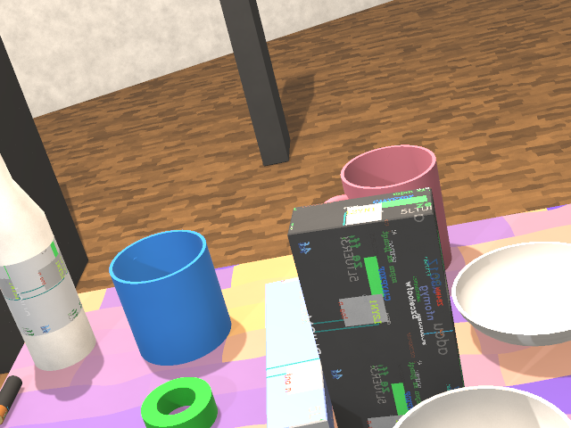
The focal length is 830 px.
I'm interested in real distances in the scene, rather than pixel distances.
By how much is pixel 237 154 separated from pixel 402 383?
2.43 metres

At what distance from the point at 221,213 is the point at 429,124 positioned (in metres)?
0.78

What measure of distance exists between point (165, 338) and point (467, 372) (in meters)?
0.26

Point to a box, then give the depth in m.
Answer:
[377,303], 0.546 m

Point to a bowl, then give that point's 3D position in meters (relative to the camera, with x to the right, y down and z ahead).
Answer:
(518, 293), at (0.196, 0.067, 0.700)

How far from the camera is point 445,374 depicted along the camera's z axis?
0.57 meters

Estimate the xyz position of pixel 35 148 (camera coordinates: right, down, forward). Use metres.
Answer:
(-0.679, -0.178, 2.267)

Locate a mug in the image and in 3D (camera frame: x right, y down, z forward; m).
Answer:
(172, 302), at (-0.095, 0.075, 0.701)

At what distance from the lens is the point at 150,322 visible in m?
0.71

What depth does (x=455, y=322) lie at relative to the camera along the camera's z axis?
2.270 ft

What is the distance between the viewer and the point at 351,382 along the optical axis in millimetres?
580

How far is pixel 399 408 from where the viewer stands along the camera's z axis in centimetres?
58.6

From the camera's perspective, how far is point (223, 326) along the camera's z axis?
2.441ft

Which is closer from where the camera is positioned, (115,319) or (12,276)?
(12,276)

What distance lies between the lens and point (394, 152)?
2.562 feet

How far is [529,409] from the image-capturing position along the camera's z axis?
1.739 ft

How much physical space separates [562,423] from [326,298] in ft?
0.54

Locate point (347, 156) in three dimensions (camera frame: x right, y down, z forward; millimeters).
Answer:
(203, -189, 2740)

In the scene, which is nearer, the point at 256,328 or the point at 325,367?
the point at 325,367

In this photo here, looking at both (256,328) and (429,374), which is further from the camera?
(256,328)
